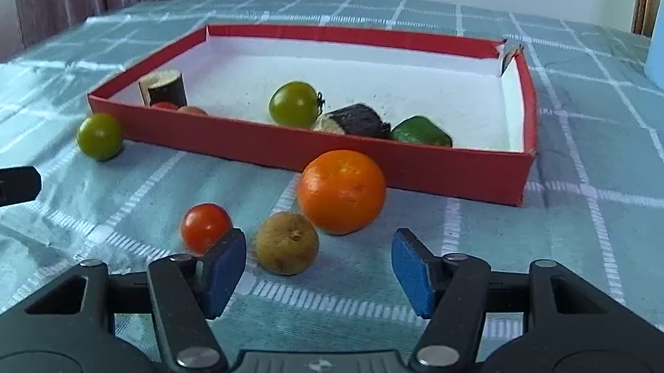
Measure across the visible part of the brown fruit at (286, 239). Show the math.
Real size ~ 2.9 cm
Edges: (286, 211), (286, 275)
Apparent size = 275 - 211 = 64 px
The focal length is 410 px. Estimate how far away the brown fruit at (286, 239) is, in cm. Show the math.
Depth = focal length * real size / apparent size = 410 * 2.9 / 64 = 18.6 cm
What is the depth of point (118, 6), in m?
0.944
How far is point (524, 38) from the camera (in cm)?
47.4
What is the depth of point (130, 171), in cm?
25.5
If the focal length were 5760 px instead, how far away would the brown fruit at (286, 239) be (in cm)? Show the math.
Depth = focal length * real size / apparent size = 5760 * 2.9 / 64 = 261.0 cm
